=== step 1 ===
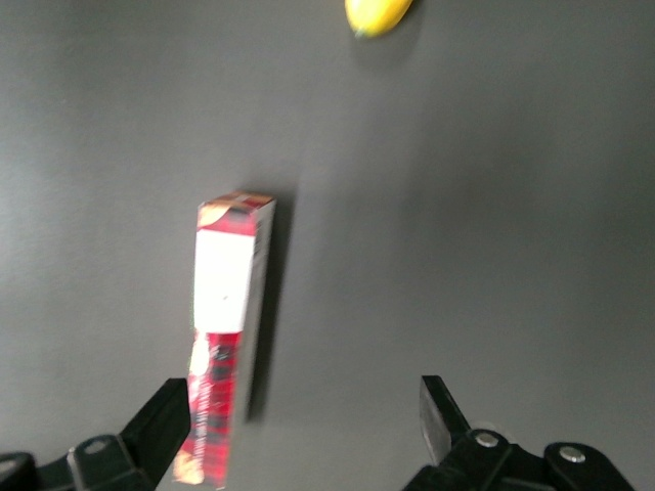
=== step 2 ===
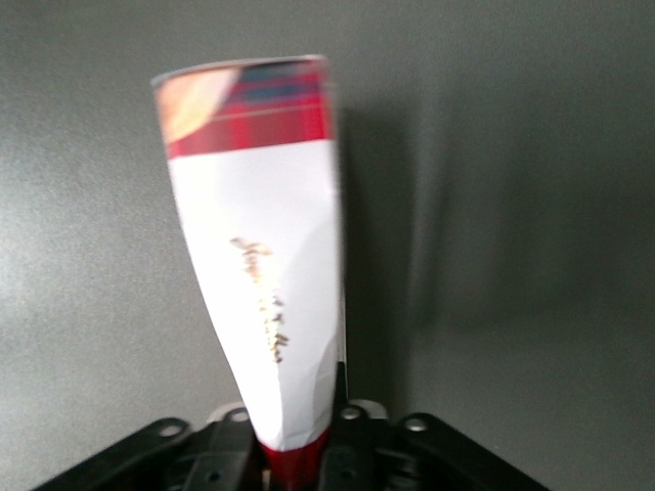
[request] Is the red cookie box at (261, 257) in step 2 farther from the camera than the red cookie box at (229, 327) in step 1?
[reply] No
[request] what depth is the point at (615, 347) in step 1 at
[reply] 0.382m
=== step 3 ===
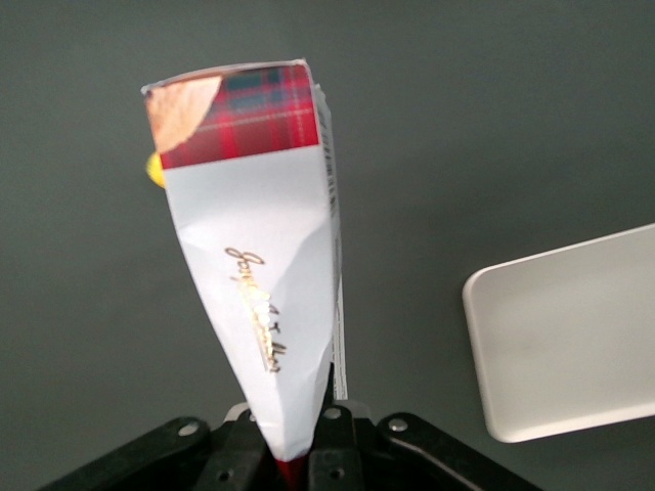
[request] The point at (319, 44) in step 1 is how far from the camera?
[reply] 0.330m
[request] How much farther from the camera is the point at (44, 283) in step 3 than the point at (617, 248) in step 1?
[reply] 0.130m
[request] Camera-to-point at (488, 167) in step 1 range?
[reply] 0.348m
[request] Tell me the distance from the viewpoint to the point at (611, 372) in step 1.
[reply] 0.388m
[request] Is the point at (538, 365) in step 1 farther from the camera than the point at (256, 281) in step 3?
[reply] Yes
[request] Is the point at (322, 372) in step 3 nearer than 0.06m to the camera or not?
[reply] No
